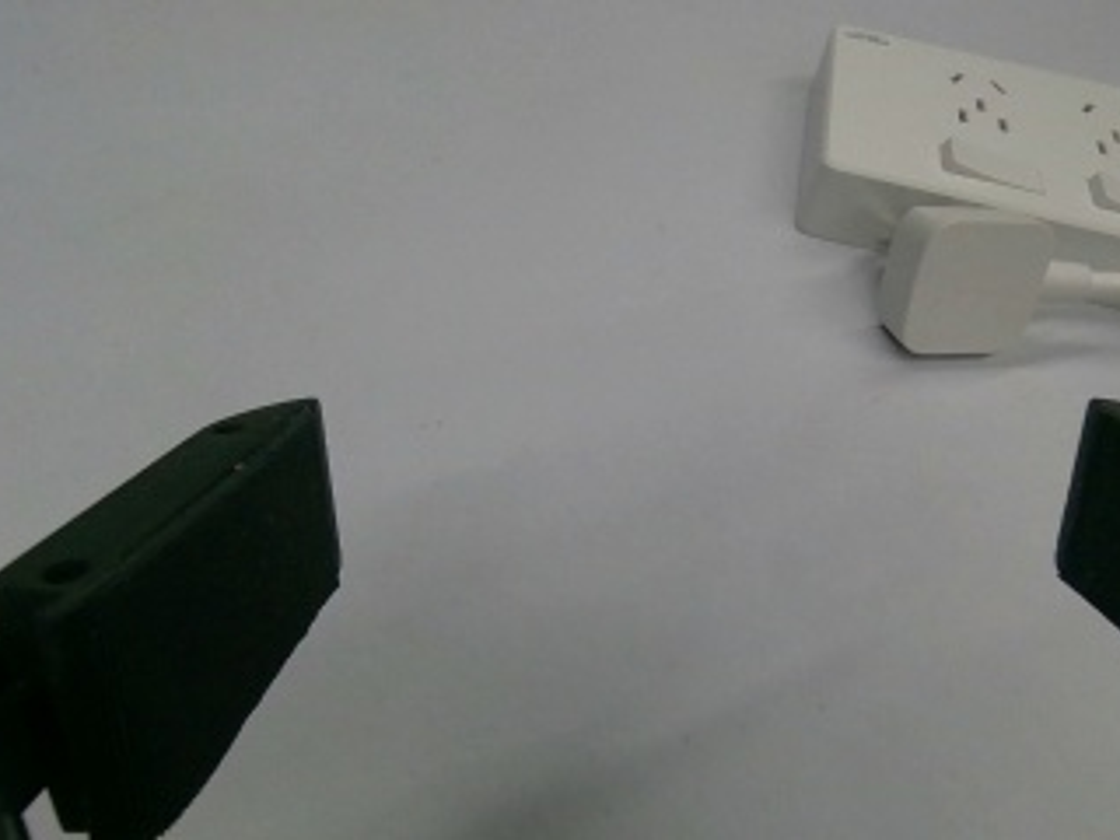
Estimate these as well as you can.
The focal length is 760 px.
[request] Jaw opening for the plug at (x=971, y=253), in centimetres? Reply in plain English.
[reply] The plug at (x=971, y=253) measures 4 cm across.
